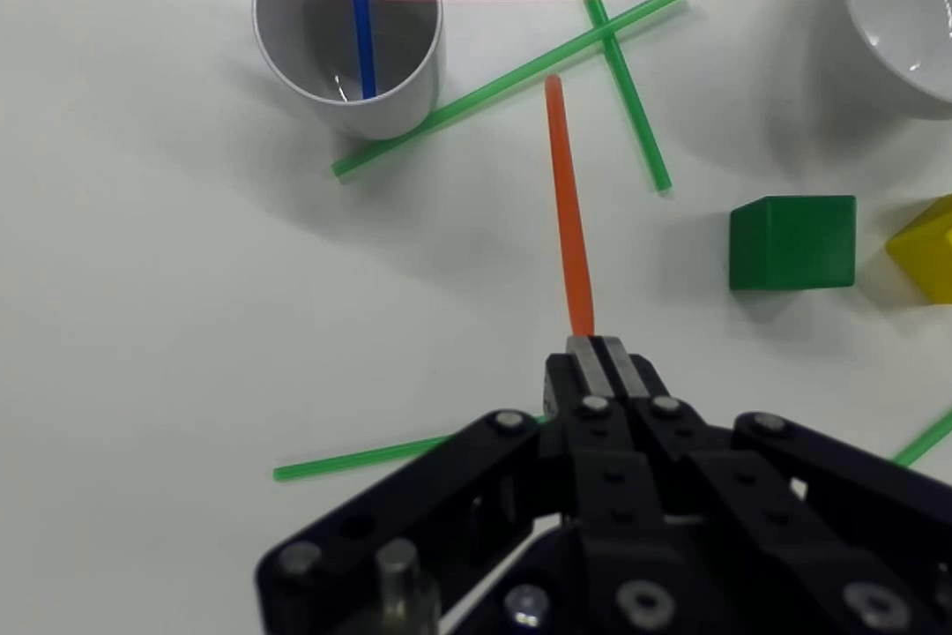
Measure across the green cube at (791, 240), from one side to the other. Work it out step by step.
Real size ≈ 5.1 cm
Edge pixels: (791, 195), (793, 290)
Size in pixels = √((793 − 791)² + (290 − 195)²) = 95 px
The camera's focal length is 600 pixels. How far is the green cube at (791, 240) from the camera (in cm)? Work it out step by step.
Distance from the camera = focal length × real size / size in pixels = 600 × 5.1 / 95 = 32.2 cm
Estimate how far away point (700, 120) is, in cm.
37.7
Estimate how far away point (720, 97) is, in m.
0.377
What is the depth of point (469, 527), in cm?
10.5
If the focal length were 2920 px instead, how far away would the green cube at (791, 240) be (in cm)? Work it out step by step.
Distance from the camera = focal length × real size / size in pixels = 2920 × 5.1 / 95 = 156.8 cm
